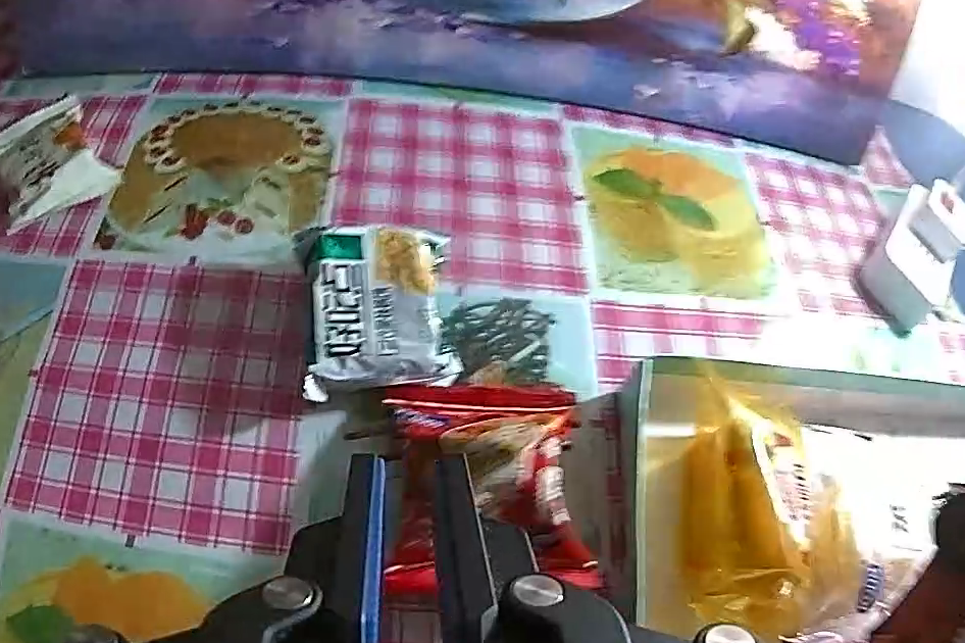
Compared with the white packet at (46, 155), does the red snack packet at (504, 456) need the focus ring turned more toward infinity?
Answer:
no
Cropping away the half of the image without the part of the yellow bag at (738, 507), which half would be kept, right or left?
Answer:
right
A helper must lay a rope straight from the camera to one object. Which requires the longest rope, the red snack packet at (504, 456) or the white packet at (46, 155)?
Answer:
the white packet
A scanner reads this picture one horizontal line at a time, beginning with the bottom line. Which of the red snack packet at (504, 456) or the green-and-white packet at (372, 315) does it reach first?
Answer:
the red snack packet
